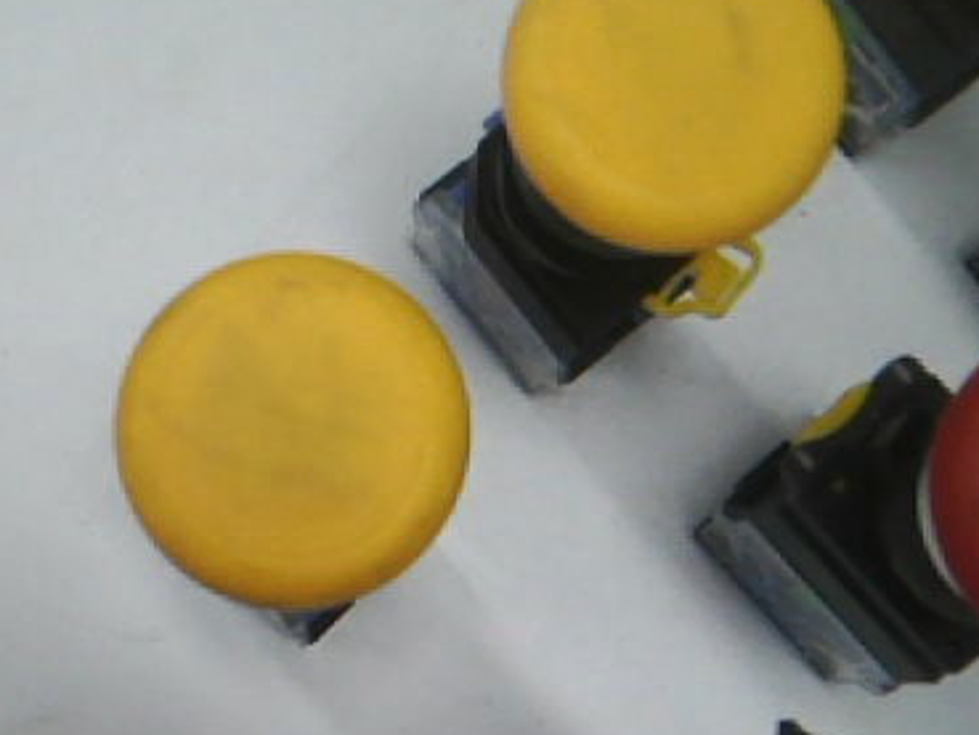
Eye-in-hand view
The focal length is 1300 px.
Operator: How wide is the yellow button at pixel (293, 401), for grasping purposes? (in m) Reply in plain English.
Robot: I'd put it at 0.037 m.
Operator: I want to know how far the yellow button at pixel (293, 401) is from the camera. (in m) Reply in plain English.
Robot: 0.136 m or so.
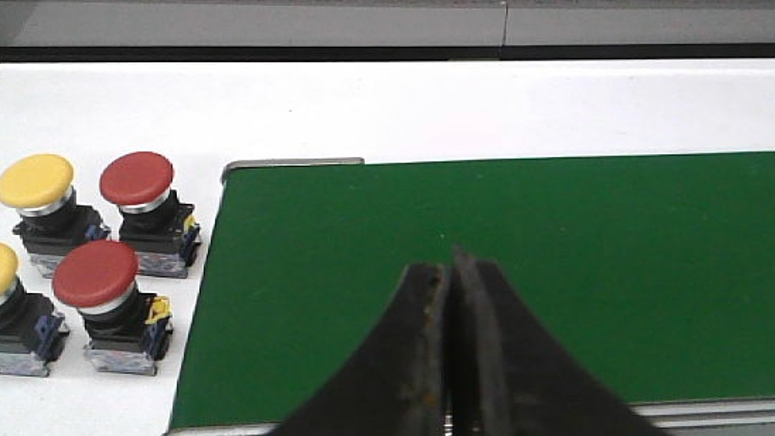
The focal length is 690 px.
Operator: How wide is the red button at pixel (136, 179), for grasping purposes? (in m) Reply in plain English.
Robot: I'd put it at 0.037 m.
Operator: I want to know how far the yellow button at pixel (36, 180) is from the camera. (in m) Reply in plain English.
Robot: 0.373 m or so.
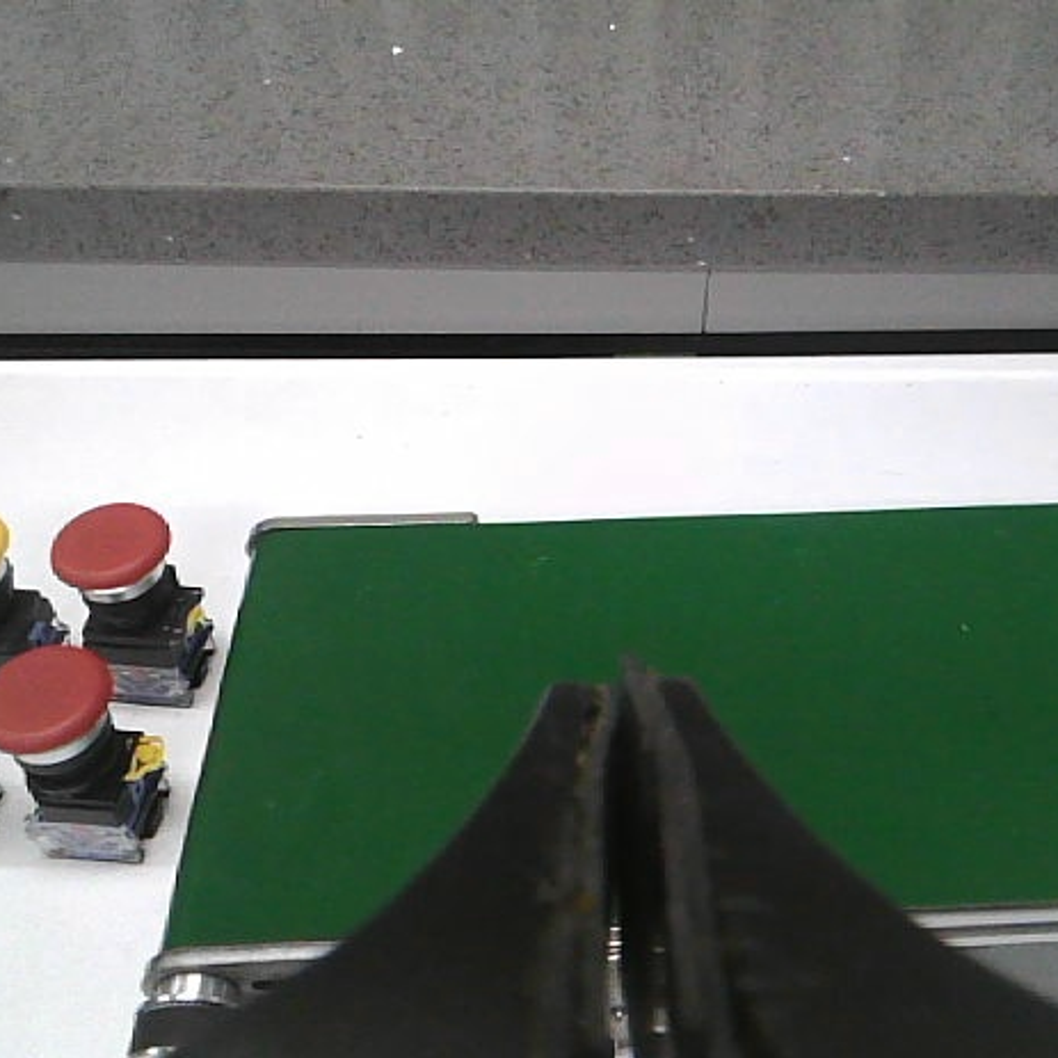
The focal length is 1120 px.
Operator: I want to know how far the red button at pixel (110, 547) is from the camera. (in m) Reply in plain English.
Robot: 0.377 m or so.
